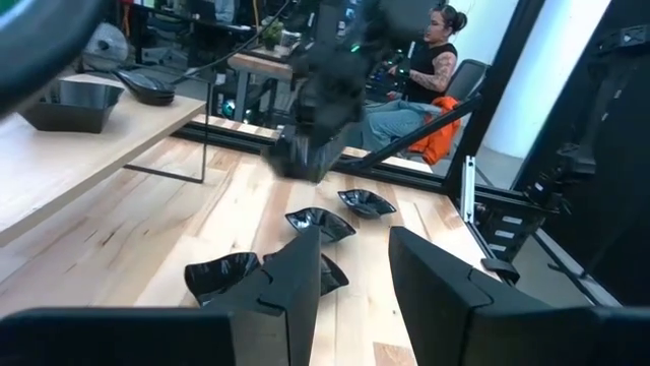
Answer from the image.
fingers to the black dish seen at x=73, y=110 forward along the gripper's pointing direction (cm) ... 23.1
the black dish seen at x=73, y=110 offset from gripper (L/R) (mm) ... 262 to the left
